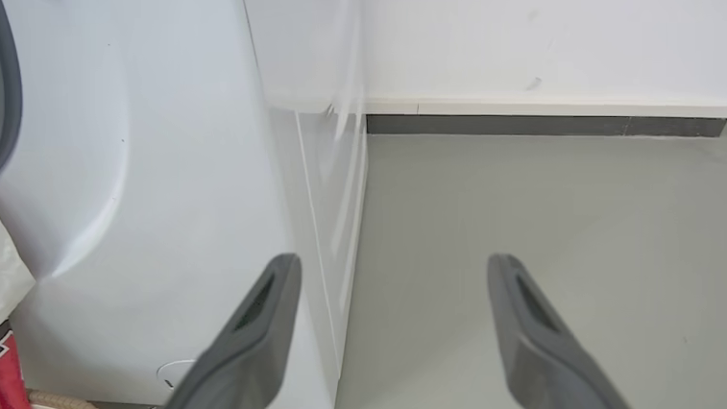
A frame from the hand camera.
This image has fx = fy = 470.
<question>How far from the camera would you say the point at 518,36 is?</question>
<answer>Around 31.7 inches</answer>
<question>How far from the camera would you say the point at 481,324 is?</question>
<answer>Around 23.9 inches</answer>
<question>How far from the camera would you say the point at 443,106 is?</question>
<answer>Around 35.4 inches</answer>
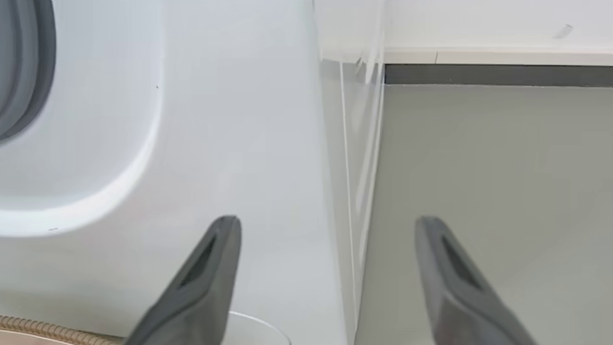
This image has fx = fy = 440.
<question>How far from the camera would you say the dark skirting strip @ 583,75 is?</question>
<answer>Around 30.8 inches</answer>
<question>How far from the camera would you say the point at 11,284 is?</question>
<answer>Around 17.9 inches</answer>
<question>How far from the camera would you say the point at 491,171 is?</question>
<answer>Around 26.9 inches</answer>
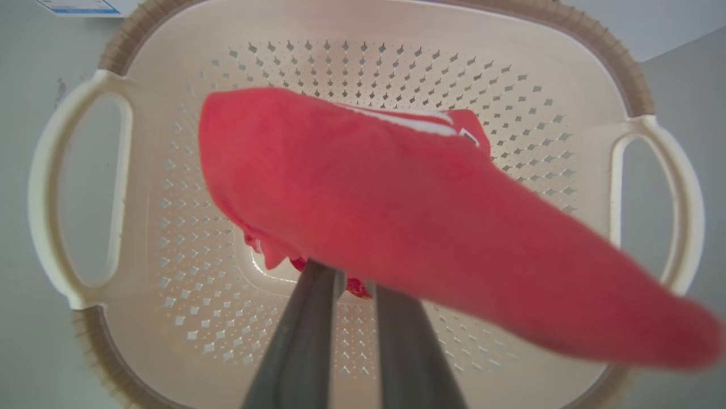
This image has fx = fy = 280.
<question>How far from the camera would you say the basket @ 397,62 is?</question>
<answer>Around 7.9 inches</answer>
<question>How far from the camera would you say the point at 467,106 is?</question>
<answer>Around 9.2 inches</answer>
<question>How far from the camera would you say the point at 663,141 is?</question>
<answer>Around 5.5 inches</answer>
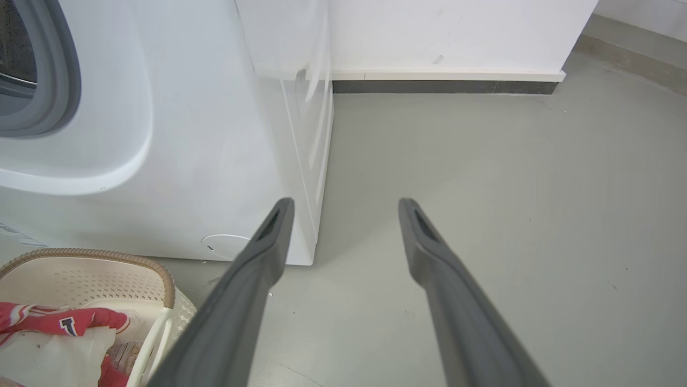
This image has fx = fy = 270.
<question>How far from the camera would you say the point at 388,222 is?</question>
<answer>Around 21.7 inches</answer>
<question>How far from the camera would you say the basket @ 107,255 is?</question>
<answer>Around 14.1 inches</answer>
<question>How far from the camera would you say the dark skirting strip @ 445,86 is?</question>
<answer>Around 31.5 inches</answer>
